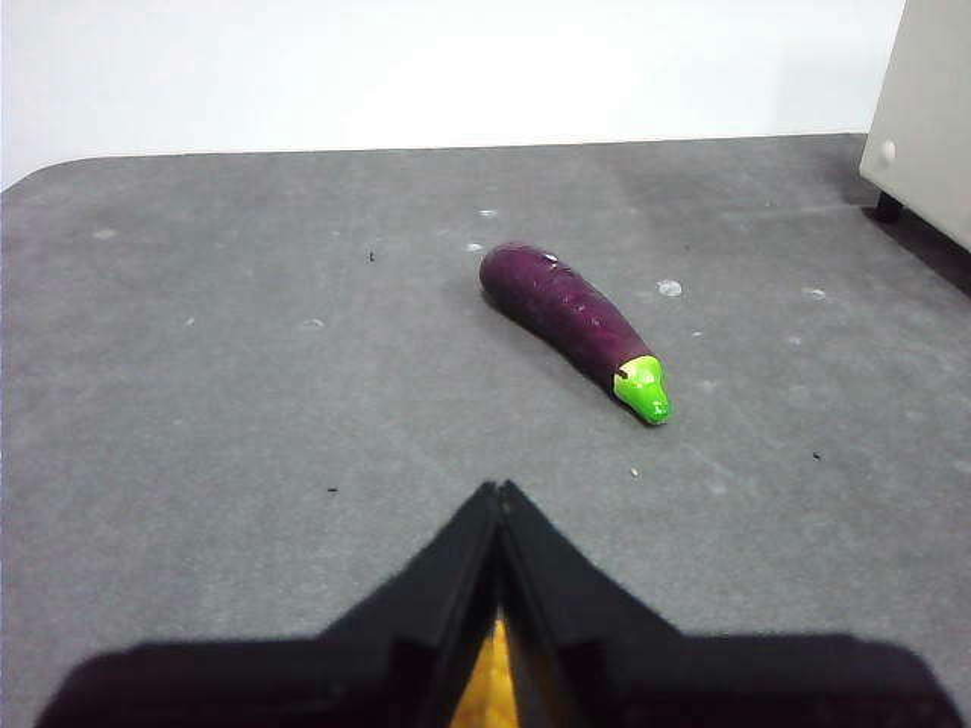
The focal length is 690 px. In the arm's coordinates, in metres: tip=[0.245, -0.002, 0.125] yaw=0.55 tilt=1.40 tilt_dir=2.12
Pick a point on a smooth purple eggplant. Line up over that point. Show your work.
Smooth purple eggplant: pixel (569, 317)
Where the gripper would land: below the picture
Offset right in the picture: about 0.037 m
Offset up in the picture: about 0.239 m
Picture right, in the arm's axes = (cos(yaw), sin(yaw)) = (cos(0.55), sin(0.55)) = (0.853, 0.523)
Picture up, in the arm's axes = (-sin(yaw), cos(yaw)) = (-0.523, 0.853)
Move = offset right * picture right + offset up * picture up = 0.037 * (0.853, 0.523) + 0.239 * (-0.523, 0.853) = (-0.093, 0.223) m
Goal = tip + move = (0.245, -0.002) + (-0.093, 0.223) = (0.152, 0.221) m
Length of the move = sqrt((-0.093)^2 + 0.223^2) = 0.242 m
Already lined up (within 0.02 m)? 0.242 >= 0.02, so no
